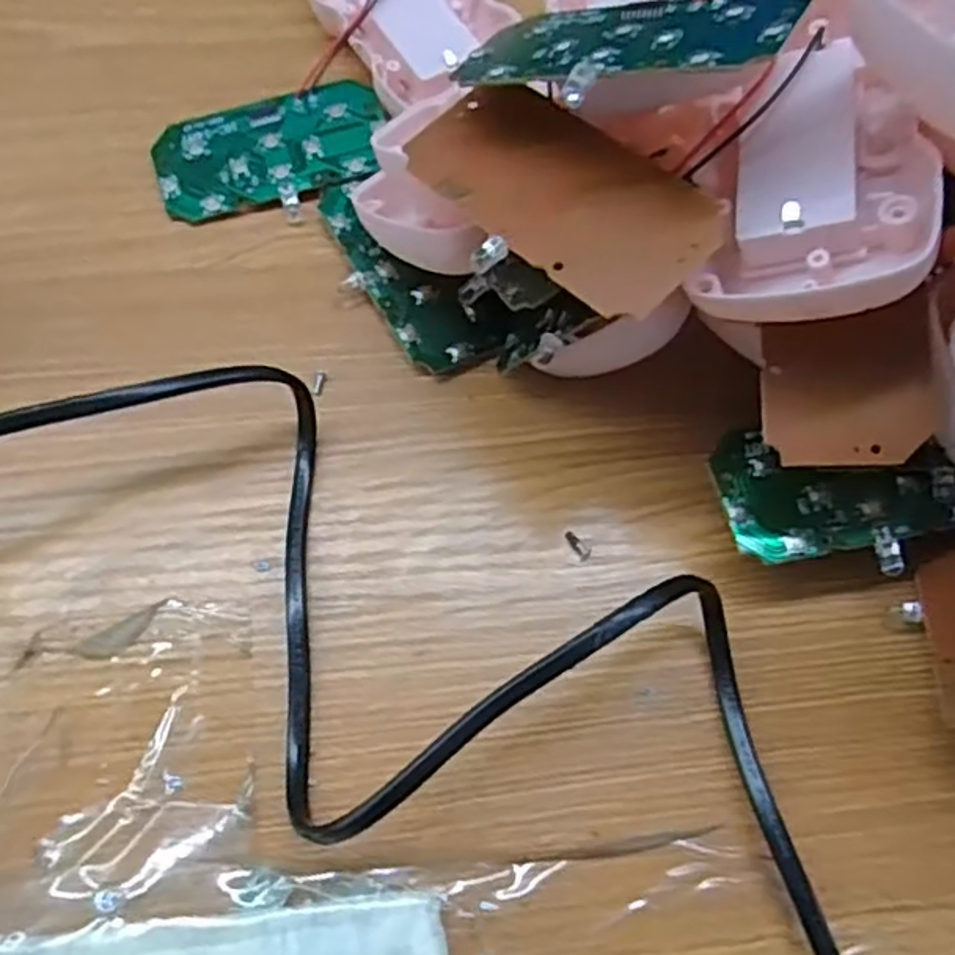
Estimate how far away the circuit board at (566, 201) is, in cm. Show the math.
Opposite edges: (448, 108), (687, 278)
Physical size ≈ 6.7 cm
Apparent size = √((687 - 448)² + (278 - 108)²) = 293 px
Focal length ≈ 880 px
Distance = focal length × physical size / apparent size = 880 × 6.7 / 293 = 20.1 cm
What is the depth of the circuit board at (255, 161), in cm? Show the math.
Opposite edges: (155, 175), (386, 116)
Physical size ≈ 7.6 cm
Apparent size = √((386 - 155)² + (175 - 116)²) = 238 px
Distance = focal length × physical size / apparent size = 880 × 7.6 / 238 = 28.1 cm
